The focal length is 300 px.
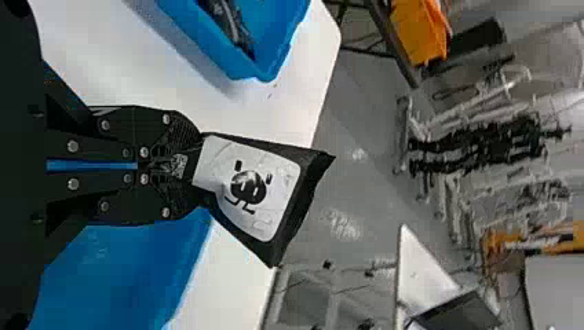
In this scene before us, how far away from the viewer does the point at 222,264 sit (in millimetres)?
412

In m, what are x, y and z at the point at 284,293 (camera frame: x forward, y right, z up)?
(1.504, -0.062, -0.657)

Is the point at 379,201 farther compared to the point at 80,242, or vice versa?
the point at 379,201

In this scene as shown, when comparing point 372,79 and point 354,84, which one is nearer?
point 354,84

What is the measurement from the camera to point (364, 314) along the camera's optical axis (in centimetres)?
208.9

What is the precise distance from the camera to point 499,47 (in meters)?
4.10

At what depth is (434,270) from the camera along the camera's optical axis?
124.3 cm

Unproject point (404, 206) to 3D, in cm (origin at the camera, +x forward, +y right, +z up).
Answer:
(300.7, 108.3, -43.7)

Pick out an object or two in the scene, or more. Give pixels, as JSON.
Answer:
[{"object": "packet", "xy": [292, 219]}]

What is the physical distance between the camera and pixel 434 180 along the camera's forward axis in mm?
3843

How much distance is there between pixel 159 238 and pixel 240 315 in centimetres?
16.9

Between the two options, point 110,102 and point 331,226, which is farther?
point 331,226

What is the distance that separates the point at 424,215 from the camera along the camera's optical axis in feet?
11.26

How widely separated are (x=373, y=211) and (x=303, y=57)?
202.2cm

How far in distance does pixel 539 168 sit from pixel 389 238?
3.15m

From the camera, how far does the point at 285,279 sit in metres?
1.44

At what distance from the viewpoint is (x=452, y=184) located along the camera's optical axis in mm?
4251

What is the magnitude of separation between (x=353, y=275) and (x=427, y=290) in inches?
39.18
